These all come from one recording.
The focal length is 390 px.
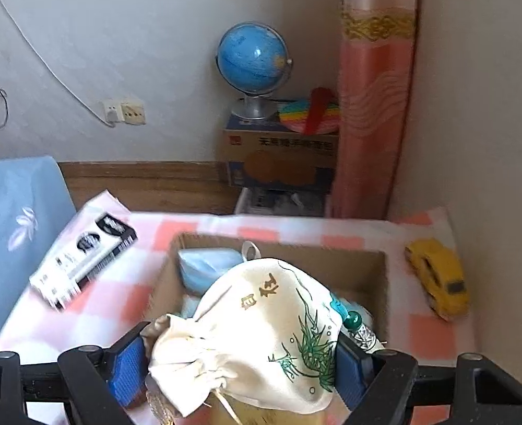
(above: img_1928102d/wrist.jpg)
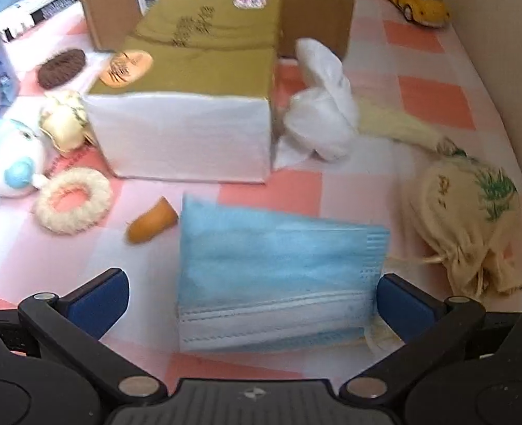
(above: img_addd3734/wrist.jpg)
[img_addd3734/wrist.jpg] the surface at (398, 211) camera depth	20.0 cm
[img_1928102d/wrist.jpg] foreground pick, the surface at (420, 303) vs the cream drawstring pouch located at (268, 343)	The cream drawstring pouch located at (268, 343)
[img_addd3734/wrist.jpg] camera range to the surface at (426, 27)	34.1 cm
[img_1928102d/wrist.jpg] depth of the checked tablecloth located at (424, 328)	39.9 cm
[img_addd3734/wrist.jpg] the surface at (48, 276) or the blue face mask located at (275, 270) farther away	The surface at (48, 276)
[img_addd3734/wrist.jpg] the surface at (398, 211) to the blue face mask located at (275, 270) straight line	10.4 cm
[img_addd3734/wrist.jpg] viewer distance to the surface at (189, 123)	18.1 cm
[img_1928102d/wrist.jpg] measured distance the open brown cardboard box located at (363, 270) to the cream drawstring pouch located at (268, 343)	30.9 cm
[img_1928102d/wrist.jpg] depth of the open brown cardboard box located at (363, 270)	41.0 cm
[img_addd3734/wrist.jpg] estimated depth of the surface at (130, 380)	5.9 cm
